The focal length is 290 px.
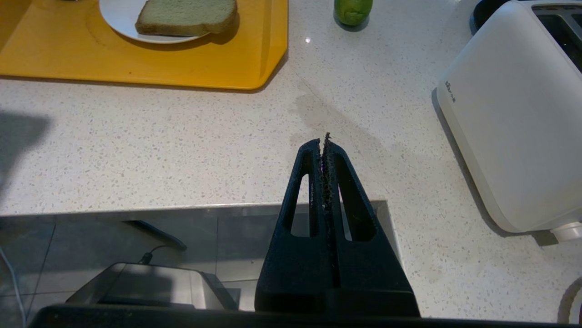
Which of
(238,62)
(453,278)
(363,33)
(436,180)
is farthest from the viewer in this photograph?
(363,33)

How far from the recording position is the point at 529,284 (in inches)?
13.09

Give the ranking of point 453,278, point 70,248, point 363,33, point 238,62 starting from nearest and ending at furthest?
point 453,278, point 238,62, point 363,33, point 70,248

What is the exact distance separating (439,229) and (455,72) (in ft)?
0.665

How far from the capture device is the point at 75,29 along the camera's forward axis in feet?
1.412

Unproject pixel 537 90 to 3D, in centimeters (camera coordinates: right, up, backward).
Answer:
(23.3, 7.1, -27.5)

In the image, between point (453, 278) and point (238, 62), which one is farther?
point (238, 62)

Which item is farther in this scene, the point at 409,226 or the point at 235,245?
the point at 235,245

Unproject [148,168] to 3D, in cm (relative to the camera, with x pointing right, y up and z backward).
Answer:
(-17.1, -0.4, -34.7)

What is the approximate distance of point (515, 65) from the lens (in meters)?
0.295

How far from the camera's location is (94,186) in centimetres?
33.2

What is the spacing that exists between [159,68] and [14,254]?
1.125m

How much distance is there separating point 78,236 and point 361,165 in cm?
118.7

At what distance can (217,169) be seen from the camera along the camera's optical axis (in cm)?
35.5

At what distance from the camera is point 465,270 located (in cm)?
33.2

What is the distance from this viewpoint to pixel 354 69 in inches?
17.91

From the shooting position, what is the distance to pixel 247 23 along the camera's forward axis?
18.77 inches

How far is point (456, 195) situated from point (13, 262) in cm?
140.8

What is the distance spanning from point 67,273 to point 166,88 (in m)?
1.022

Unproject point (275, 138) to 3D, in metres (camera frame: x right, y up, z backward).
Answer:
(-0.023, 0.035, -0.384)

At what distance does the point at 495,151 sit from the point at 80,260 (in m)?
1.300

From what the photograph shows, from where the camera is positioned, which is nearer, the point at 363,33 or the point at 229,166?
the point at 229,166

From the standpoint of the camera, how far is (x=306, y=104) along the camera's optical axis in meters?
0.414
